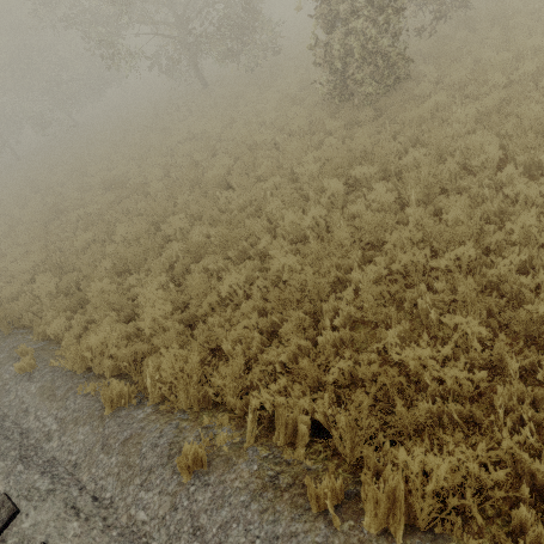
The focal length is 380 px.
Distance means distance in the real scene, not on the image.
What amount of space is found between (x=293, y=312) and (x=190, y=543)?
2.97 metres

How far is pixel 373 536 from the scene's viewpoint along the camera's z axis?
3.40 metres

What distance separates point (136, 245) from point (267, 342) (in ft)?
19.5

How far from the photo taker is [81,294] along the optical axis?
934 centimetres

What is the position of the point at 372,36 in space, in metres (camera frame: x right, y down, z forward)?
(2.39, -5.60, 8.51)

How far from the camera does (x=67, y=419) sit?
6.12m

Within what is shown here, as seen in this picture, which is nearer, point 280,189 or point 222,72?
point 280,189

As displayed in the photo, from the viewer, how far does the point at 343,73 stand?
37.9 feet

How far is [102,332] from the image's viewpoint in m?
7.01

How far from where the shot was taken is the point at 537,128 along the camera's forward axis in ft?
21.4

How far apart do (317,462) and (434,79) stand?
419 inches

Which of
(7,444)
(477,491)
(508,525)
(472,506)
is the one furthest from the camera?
(7,444)

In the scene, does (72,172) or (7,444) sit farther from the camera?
(72,172)

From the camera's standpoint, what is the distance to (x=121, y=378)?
6754 mm

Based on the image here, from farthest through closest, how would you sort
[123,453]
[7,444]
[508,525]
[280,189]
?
[280,189] → [7,444] → [123,453] → [508,525]

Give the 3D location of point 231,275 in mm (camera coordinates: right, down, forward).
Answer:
(-758, 42, 7420)

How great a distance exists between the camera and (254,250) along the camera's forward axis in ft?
26.2

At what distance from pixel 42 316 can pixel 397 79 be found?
1081 cm

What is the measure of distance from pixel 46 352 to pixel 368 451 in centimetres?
694

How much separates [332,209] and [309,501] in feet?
17.2

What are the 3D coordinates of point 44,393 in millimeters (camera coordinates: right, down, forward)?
(-3771, 2002, 6856)

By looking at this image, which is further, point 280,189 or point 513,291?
point 280,189

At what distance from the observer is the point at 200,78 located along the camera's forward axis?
22.8m
